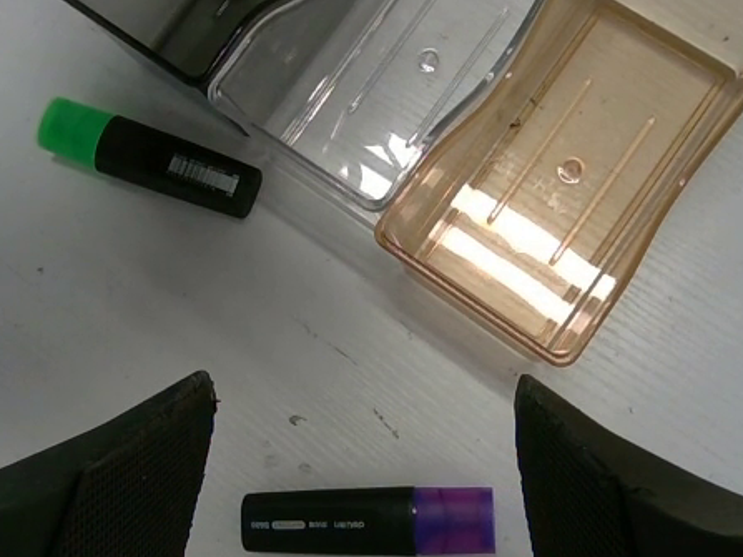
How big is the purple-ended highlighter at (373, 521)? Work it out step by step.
True size ≈ 10.3 cm
Opposite edges: (241, 521), (492, 521)
Size in the image = 492 - 241 = 251 px
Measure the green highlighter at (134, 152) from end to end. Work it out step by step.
True size ≈ 10.6 cm
Opposite edges: (42, 119), (254, 196)
Size in the image = √((254 - 42)² + (196 - 119)²) = 226 px
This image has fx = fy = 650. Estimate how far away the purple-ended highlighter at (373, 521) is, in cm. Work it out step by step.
Distance from the camera = focal length × true size / size in the image = 650 × 10.3 / 251 = 26.7 cm
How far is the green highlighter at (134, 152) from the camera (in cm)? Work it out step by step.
Distance from the camera = focal length × true size / size in the image = 650 × 10.6 / 226 = 30.5 cm
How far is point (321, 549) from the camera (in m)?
0.267
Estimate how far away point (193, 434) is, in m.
0.133
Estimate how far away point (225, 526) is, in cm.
28.3
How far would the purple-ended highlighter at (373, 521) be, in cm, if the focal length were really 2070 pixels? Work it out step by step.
Distance from the camera = focal length × true size / size in the image = 2070 × 10.3 / 251 = 84.9 cm
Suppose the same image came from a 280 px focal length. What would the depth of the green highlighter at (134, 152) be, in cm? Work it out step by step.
Distance from the camera = focal length × true size / size in the image = 280 × 10.6 / 226 = 13.1 cm
